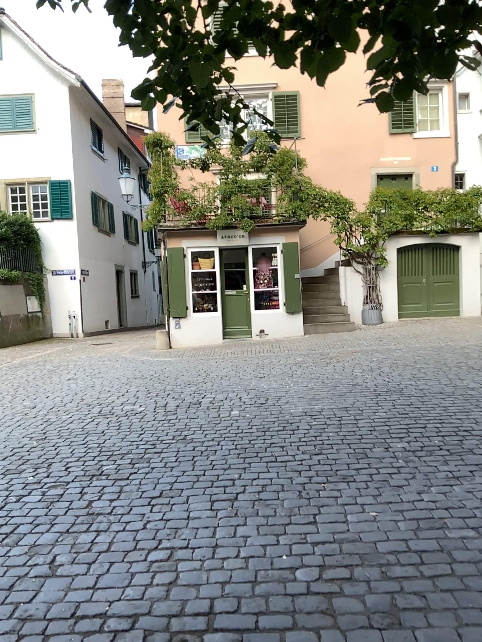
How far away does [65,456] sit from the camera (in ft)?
16.0

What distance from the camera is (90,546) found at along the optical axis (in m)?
3.15

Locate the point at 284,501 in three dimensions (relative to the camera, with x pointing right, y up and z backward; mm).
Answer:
(284, -1244, -3633)

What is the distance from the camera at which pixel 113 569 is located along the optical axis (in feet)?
9.48

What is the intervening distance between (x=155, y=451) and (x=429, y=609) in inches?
117

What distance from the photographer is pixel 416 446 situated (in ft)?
14.7

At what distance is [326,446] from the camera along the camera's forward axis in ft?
15.4

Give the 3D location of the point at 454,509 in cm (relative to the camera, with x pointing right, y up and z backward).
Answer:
(134, -120, -335)

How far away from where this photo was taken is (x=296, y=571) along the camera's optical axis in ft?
9.10

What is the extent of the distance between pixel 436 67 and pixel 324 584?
2.50 metres

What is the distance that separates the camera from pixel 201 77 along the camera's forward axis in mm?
2232

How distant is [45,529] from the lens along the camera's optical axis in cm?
342

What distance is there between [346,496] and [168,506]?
4.01ft

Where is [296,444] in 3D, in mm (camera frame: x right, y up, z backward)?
(490, -1128, -4816)

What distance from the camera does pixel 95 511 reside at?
364 cm
